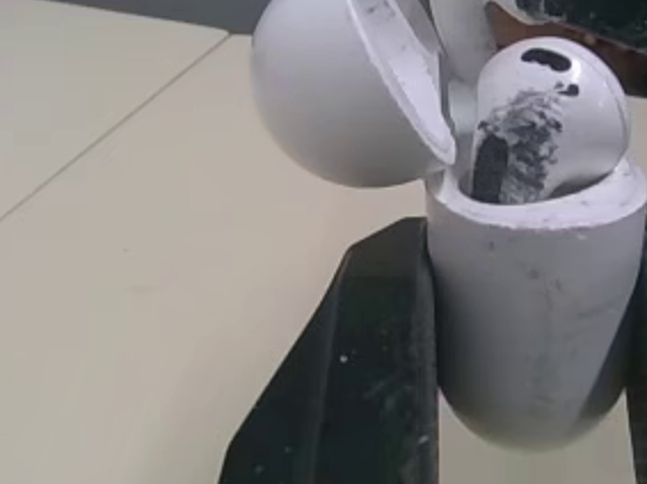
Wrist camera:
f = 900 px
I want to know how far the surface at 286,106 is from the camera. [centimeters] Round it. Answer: approximately 8 cm
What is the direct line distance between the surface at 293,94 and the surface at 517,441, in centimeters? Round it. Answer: approximately 4 cm
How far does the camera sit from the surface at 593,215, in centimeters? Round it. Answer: approximately 7 cm
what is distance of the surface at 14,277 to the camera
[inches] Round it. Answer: approximately 15 in
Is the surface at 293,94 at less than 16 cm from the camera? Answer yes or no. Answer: yes
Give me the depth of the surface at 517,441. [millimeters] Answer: approximately 85 mm
